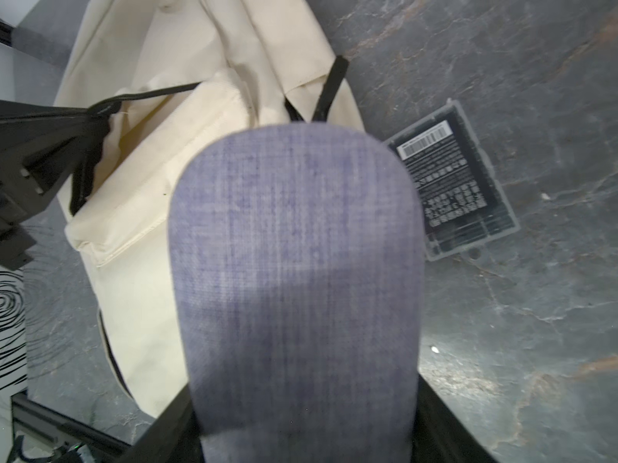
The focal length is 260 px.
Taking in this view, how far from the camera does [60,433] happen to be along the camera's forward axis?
1.407 ft

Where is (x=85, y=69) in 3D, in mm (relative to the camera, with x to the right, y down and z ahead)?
(-245, -167, 281)

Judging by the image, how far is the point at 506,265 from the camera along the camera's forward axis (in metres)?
0.171

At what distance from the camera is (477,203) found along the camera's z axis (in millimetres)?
169

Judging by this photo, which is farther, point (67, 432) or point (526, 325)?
point (67, 432)

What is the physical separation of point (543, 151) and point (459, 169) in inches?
1.89

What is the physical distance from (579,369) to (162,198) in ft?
1.038

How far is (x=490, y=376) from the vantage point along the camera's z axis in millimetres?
174

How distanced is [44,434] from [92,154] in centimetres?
57.1

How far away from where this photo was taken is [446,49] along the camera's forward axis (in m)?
0.186

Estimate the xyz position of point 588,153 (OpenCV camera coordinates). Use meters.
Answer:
(0.164, -0.043, 0.154)

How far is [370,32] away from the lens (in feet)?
0.689

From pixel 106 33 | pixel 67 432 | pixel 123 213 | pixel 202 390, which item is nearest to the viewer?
pixel 202 390

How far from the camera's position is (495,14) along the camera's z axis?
6.80 inches

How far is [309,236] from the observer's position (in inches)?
2.21

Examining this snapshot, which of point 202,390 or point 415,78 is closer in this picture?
point 202,390

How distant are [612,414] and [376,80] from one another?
0.249 metres
